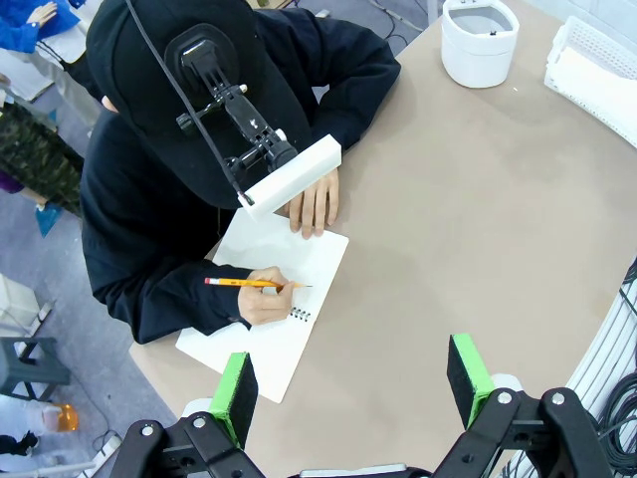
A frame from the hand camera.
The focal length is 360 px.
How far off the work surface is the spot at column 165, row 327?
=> 5.2 cm
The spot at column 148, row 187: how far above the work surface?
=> 11.3 cm
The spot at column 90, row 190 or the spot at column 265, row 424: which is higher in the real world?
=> The spot at column 90, row 190
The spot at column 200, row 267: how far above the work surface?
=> 4.9 cm
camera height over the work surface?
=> 53.8 cm
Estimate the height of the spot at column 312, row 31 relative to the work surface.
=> 15.6 cm
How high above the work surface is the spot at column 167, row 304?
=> 6.8 cm
